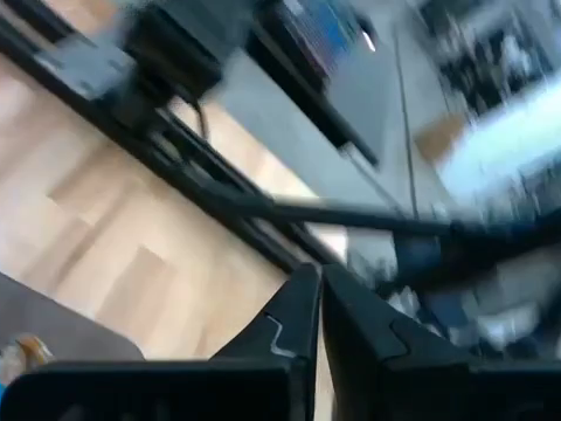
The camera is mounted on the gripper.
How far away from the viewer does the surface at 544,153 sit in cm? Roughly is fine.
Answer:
349cm
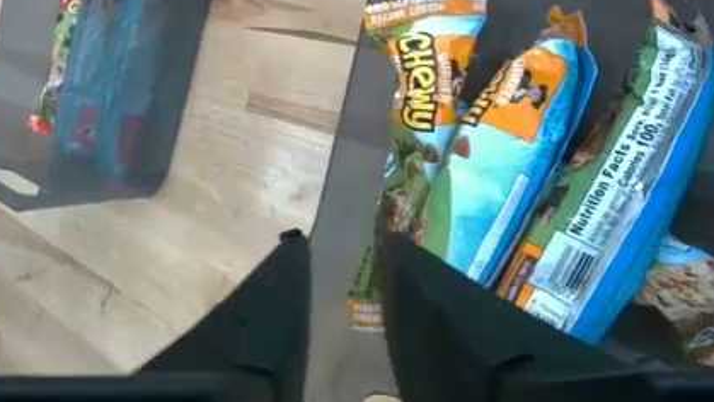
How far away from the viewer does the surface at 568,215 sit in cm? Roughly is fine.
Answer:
18cm
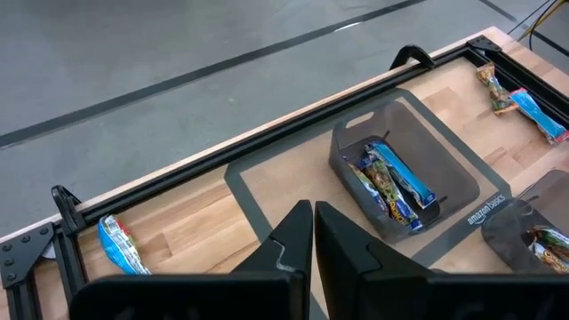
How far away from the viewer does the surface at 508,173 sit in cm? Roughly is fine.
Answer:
51cm
